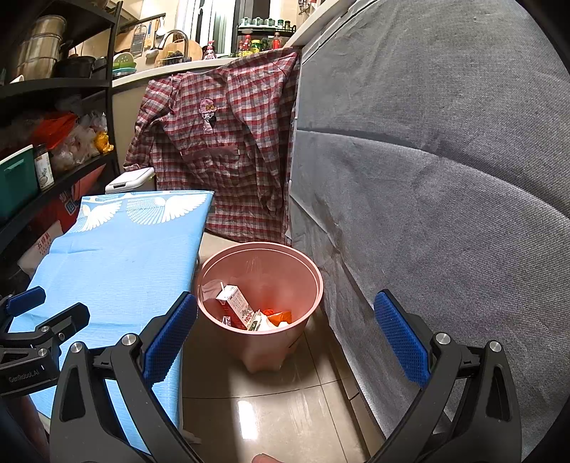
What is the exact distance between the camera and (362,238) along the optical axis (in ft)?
0.919

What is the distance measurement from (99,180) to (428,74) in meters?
1.238

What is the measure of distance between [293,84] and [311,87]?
175 mm

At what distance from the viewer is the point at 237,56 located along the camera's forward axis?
3.340ft

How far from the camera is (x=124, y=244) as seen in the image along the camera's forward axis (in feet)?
1.336

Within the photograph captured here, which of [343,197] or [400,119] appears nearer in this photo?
[400,119]

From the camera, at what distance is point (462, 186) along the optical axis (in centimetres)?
11.8

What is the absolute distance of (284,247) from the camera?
504 mm

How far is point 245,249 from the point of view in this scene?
51.0cm

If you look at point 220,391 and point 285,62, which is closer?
point 220,391

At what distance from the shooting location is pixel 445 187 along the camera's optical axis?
0.445ft

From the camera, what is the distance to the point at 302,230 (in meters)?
0.551

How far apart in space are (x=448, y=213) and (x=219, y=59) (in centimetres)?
103.0

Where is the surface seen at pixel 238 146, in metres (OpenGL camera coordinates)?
(-0.172, 0.321, -0.752)

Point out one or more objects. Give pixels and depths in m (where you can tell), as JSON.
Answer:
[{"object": "milk carton", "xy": [237, 306], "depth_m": 0.485}, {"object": "pink bin", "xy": [306, 313]}]

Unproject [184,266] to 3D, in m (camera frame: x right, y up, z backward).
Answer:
(-0.177, -0.057, -0.353)

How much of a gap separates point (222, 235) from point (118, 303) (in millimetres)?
758

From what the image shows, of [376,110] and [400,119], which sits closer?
[400,119]
